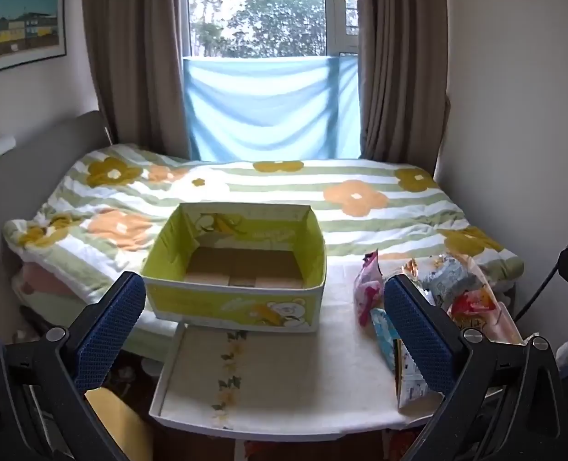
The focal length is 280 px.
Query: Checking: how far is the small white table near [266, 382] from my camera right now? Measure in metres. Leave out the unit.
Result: 0.418
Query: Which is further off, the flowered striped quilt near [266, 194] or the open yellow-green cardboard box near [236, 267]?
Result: flowered striped quilt
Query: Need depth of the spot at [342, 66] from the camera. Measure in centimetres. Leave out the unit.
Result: 139.2
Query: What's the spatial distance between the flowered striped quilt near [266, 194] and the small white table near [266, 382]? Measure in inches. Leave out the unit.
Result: 37.4
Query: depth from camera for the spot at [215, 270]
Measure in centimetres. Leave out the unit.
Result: 61.4
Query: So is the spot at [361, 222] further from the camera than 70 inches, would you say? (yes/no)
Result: No
